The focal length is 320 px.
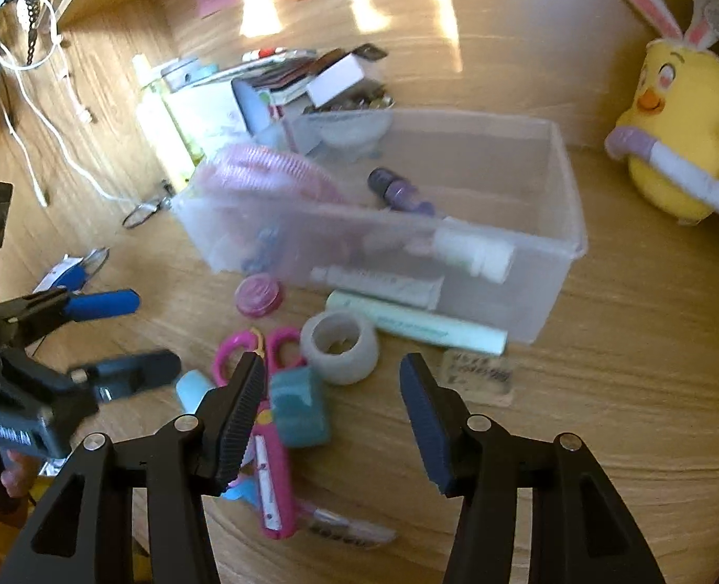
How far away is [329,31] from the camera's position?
12.52 inches

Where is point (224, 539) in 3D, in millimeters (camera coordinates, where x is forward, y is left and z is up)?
(116, 63, -124)

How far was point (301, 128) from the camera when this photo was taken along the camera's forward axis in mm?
298

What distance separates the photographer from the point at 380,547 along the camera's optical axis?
0.358 ft

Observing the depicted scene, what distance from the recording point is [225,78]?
29.1cm

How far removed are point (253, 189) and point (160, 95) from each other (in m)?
0.279

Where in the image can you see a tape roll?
(340,348)

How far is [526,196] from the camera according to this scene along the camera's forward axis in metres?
0.247

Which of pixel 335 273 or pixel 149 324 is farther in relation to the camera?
pixel 149 324

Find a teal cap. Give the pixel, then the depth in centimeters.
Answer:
(300, 406), 13.0 centimeters

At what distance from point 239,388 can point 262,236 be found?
12.2 centimetres

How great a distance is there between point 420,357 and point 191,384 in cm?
13.8

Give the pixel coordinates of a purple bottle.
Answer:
(396,191)

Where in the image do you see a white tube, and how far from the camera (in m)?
[472, 251], 0.135 m

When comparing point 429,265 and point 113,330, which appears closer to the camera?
point 429,265

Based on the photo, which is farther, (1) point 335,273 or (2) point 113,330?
(2) point 113,330

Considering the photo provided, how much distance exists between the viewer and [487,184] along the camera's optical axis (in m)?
0.259

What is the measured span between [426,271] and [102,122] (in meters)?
0.501

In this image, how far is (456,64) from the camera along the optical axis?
301 mm

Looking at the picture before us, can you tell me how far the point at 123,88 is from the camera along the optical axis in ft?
1.072

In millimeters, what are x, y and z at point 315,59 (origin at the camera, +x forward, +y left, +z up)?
(320, 48, 284)
